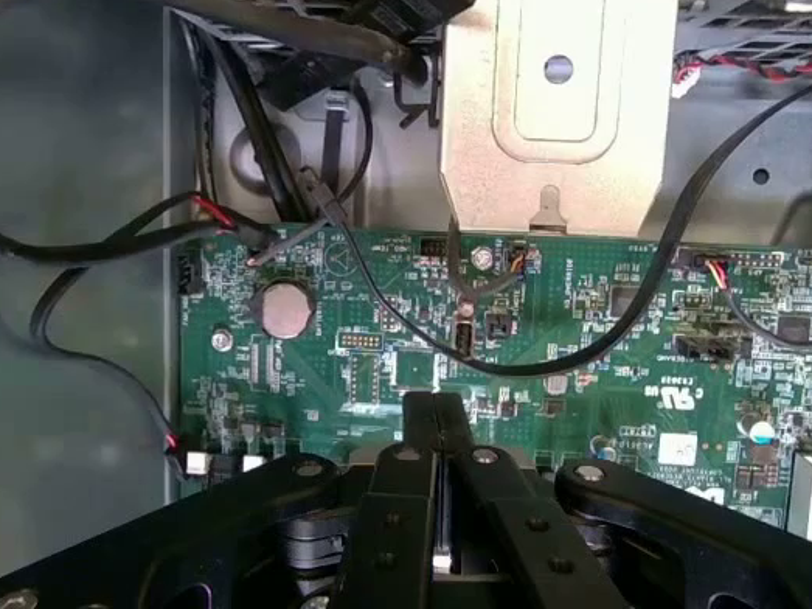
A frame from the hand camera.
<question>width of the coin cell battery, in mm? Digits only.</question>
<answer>22</answer>
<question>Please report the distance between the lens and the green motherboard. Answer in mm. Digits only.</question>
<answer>221</answer>
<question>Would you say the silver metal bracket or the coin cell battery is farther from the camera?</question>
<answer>coin cell battery</answer>
